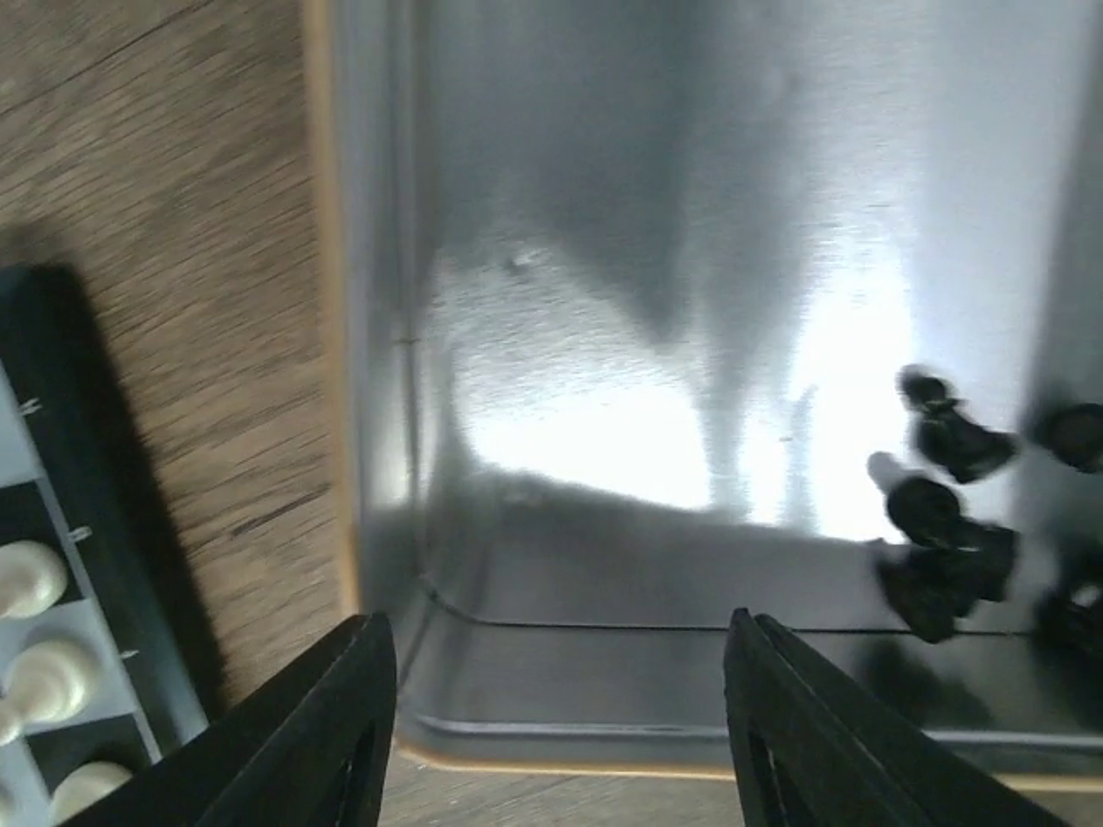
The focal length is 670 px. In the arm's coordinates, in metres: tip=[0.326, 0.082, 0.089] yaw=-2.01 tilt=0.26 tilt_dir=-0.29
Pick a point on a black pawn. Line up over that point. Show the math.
Black pawn: at (952, 440)
Where the gripper would land: (570, 498)
Gap right in the image ≈ 0.089 m
Gap up in the image ≈ 0.018 m
Image right, in the arm's axes = (cos(yaw), sin(yaw)) = (cos(-2.01), sin(-2.01)) = (-0.425, -0.905)
Image up, in the arm's axes = (-sin(yaw), cos(yaw)) = (0.905, -0.425)
Move = gap right · image right + gap up · image up = 0.089 · (-0.425, -0.905) + 0.018 · (0.905, -0.425) = (-0.022, -0.088) m
Target = tip + move = (0.326, 0.082) + (-0.022, -0.088) = (0.304, -0.006) m
Distance to move = √((-0.022)² + (-0.088)²) = 0.091 m
Lined up before moving (within 0.02 m)? 0.091 ≥ 0.02, so no
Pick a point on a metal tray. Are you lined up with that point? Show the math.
Metal tray: at (657, 240)
Where the gripper would land: (570, 498)
Gap right in the image ≈ 0.019 m
Gap up in the image ≈ 0.063 m
Image right, in the arm's axes = (cos(yaw), sin(yaw)) = (cos(-2.01), sin(-2.01)) = (-0.425, -0.905)
Image up, in the arm's axes = (-sin(yaw), cos(yaw)) = (0.905, -0.425)
Move = gap right · image right + gap up · image up = 0.019 · (-0.425, -0.905) + 0.063 · (0.905, -0.425) = (0.049, -0.044) m
Target = tip + move = (0.326, 0.082) + (0.049, -0.044) = (0.375, 0.038) m
Distance to move = √(0.049² + (-0.044)²) = 0.066 m
Lined up (within 0.02 m)? 0.066 ≥ 0.02, so no
